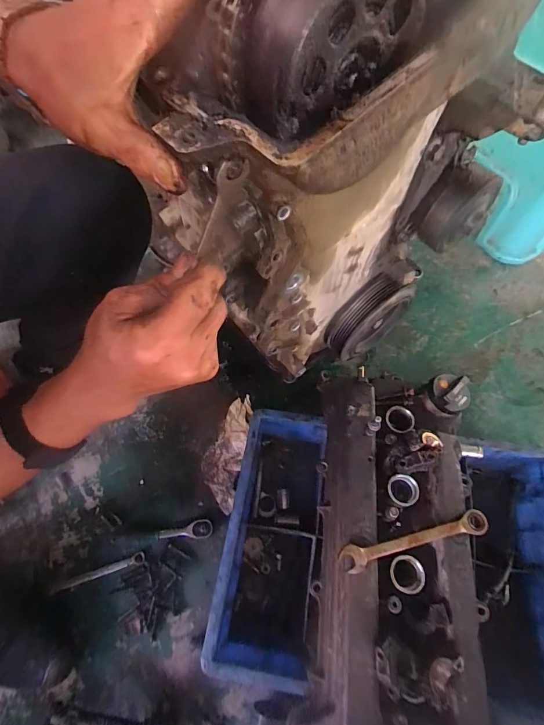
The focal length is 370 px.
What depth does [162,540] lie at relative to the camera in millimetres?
547

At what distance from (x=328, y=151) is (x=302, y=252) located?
14.2 centimetres

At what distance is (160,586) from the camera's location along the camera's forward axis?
0.528 meters

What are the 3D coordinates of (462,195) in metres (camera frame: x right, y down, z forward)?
(0.195, -0.171, 0.376)

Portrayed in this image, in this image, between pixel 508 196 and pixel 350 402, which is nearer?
pixel 350 402

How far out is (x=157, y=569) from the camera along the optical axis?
53.8 cm

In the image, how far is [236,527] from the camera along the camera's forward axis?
0.482 meters

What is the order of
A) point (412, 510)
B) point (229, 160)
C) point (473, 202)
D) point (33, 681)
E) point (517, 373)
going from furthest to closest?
1. point (517, 373)
2. point (33, 681)
3. point (412, 510)
4. point (473, 202)
5. point (229, 160)

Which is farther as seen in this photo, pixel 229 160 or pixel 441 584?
pixel 441 584

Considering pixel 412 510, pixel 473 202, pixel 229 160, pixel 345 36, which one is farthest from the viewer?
pixel 412 510

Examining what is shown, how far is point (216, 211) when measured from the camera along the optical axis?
0.205 meters

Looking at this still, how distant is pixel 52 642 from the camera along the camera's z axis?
49.1 centimetres

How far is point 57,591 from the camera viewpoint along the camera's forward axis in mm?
519

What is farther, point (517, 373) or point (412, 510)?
point (517, 373)

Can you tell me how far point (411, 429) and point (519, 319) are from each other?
0.473 m

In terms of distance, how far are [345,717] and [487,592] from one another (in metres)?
0.229

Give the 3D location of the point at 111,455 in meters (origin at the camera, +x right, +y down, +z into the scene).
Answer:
(-0.266, 0.154, 0.609)

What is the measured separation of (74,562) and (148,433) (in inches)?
8.21

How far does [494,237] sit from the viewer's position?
777mm

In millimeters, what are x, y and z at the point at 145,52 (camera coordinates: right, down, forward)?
(-62, -152, 181)

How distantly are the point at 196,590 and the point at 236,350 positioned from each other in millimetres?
384

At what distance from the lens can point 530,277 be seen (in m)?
0.786

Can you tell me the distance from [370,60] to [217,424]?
1.781ft
